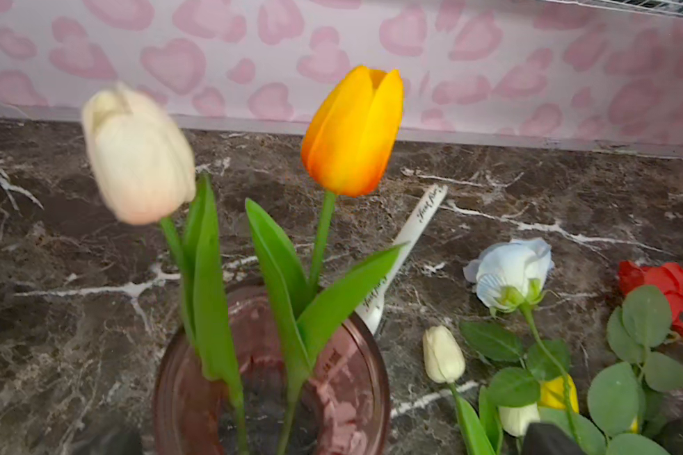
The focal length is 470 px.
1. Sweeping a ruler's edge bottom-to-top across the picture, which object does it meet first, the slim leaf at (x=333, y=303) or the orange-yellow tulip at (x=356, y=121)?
the slim leaf
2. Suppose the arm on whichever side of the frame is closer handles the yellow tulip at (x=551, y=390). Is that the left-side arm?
no
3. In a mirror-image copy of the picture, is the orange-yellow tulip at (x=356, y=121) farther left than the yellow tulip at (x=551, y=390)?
no
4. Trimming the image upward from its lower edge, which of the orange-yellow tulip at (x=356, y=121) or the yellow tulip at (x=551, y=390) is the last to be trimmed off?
the orange-yellow tulip
